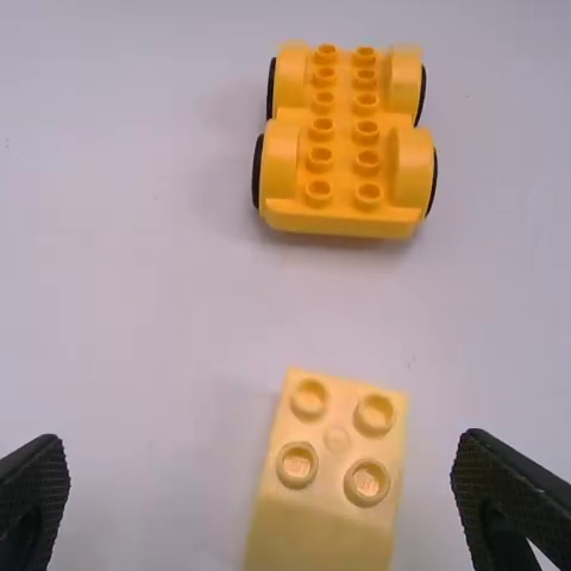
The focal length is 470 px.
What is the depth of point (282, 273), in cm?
16.4
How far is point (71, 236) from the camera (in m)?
0.174
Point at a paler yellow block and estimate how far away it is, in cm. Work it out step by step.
Pixel: (328, 493)
Edge pixels: (263, 468), (398, 495)
Size in the image = √((398 − 263)² + (495 − 468)²) = 138 px
Real size ≈ 3.0 cm
Distance from the camera = focal length × real size / size in the image = 470 × 3.0 / 138 = 10.2 cm
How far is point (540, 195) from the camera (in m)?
0.180
